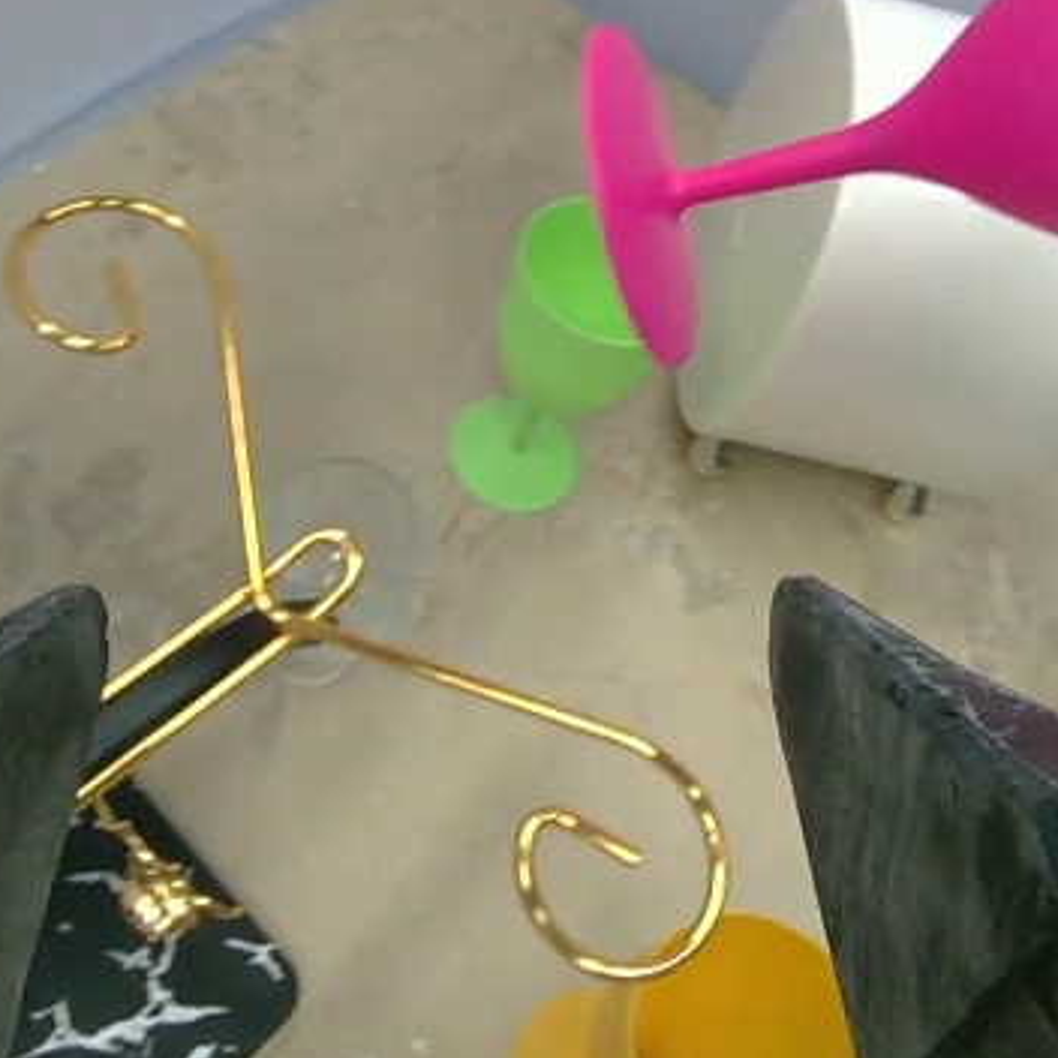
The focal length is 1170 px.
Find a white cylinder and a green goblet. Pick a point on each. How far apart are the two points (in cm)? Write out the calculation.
White cylinder: at (900, 332), depth ≈ 52.9 cm
Green goblet: at (575, 356), depth ≈ 51.8 cm
Offset in the image plane ≈ 14.8 cm
Depth offset = 52.9 - 51.8 = 1.1 cm
Straight-line distance = sqrt(offset in the image plane^2 + depth offset^2) = sqrt(14.8^2 + 1.1^2) = 14.8 cm
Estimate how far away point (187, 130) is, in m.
0.732
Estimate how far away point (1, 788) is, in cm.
11.4
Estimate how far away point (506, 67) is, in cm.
84.2
